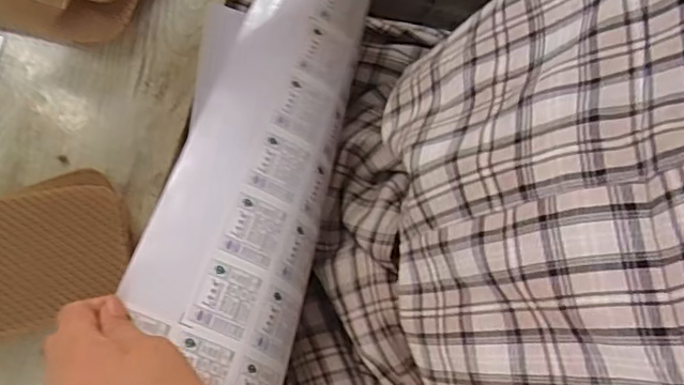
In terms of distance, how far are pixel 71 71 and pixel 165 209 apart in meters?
0.171

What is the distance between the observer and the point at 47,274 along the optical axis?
381 millimetres

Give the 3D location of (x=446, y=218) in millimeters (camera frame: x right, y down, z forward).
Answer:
(45, 12, 275)

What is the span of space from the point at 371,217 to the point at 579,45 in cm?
18.4

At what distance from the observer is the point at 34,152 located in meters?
0.426

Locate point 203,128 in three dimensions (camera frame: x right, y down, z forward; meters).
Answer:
(-0.088, -0.041, 0.377)

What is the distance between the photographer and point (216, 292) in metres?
0.347

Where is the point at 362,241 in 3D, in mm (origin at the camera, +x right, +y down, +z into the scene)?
(12, 32, 398)

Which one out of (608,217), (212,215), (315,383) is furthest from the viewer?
(315,383)

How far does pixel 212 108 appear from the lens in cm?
38.4

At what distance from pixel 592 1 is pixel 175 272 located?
248 millimetres

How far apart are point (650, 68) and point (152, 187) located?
1.045ft

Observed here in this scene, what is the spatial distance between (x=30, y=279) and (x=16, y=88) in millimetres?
156

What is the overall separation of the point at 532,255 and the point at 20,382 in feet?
1.119

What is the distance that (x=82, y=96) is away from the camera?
0.441 metres

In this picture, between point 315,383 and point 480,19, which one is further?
point 315,383

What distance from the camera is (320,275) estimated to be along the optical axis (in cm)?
42.2

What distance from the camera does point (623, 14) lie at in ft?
0.793

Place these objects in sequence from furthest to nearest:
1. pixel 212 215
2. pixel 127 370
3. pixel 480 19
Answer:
pixel 212 215
pixel 480 19
pixel 127 370

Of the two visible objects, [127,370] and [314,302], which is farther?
[314,302]

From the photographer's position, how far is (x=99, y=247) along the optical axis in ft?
1.273

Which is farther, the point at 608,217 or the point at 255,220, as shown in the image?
the point at 255,220

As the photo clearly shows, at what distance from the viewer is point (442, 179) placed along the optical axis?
0.273m
